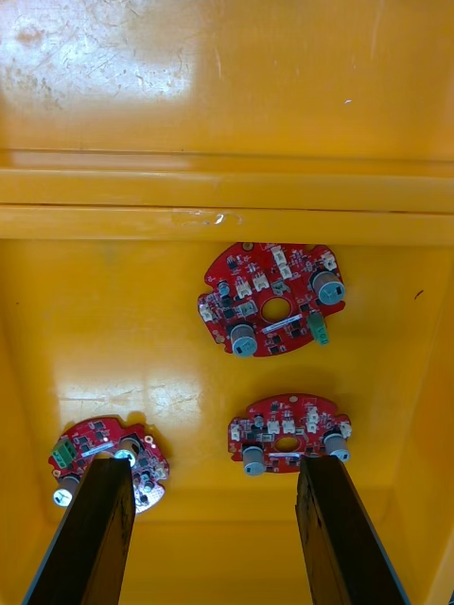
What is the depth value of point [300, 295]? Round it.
24 centimetres.
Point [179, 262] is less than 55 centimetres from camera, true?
Yes.
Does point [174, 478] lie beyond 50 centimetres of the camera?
No.
